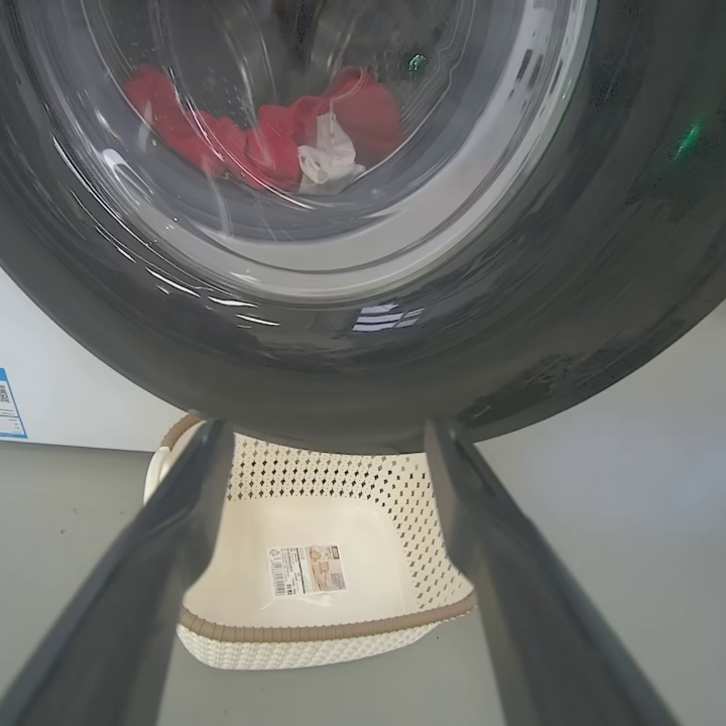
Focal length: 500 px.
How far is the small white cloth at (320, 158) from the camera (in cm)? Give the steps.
True span ~ 4.9 cm
Endpoints: (300, 168), (351, 143)
Span in pixels = sqrt((351 - 300)**2 + (168 - 143)**2) = 57 px
Depth = focal length * true span / span in pixels = 500 * 4.9 / 57 = 43.0 cm
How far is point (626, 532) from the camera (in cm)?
60.0
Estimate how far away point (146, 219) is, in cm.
36.6
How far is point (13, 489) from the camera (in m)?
0.505
